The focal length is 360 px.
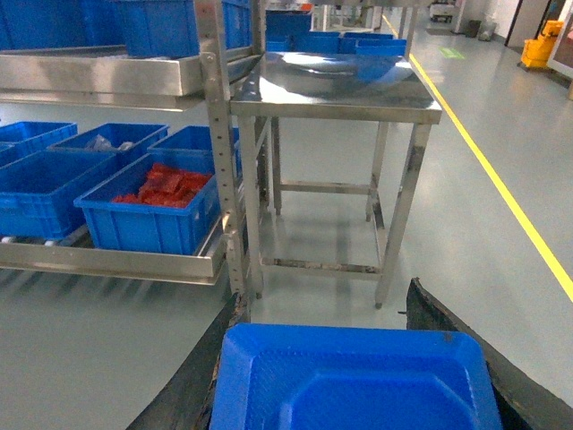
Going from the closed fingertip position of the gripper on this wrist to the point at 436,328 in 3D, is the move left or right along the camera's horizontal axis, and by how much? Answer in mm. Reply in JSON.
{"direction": "right", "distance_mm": 19}

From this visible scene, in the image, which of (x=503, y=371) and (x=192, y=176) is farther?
(x=192, y=176)

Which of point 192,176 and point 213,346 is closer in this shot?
point 213,346

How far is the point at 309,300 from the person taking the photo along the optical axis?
4.621ft

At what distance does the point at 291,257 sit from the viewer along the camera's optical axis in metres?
1.616

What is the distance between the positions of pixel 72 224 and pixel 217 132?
60.1 cm

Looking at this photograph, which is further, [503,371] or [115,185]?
[115,185]

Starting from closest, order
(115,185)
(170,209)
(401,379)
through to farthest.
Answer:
(401,379) < (170,209) < (115,185)

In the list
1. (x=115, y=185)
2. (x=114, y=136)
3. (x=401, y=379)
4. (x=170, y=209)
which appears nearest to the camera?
(x=401, y=379)

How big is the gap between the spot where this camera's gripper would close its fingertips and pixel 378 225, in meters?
1.429

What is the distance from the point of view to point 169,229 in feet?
3.426

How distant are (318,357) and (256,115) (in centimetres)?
95.7

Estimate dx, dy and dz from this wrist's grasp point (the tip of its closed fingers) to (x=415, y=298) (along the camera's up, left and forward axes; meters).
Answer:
(0.005, -0.020, -0.014)

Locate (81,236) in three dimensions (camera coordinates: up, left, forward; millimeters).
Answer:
(-41, 680, 1152)

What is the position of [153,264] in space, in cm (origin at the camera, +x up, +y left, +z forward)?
(-12.1, 42.1, 108.4)

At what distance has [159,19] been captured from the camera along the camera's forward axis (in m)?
1.145

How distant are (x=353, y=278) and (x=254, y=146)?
1.894 feet

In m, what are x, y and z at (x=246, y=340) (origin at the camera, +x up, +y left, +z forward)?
(-0.023, 0.009, 0.070)

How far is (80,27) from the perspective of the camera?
3.887 feet

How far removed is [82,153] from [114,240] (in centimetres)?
53.1

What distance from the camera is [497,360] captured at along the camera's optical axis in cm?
6.5

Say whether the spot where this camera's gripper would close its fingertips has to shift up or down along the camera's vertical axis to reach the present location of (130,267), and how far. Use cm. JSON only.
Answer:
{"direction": "down", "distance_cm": 10.8}

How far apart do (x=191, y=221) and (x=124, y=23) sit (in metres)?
0.698

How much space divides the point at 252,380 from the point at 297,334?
0.013m

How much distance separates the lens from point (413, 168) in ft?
3.342

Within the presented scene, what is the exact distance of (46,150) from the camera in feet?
4.632

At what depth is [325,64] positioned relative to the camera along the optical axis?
1282 mm
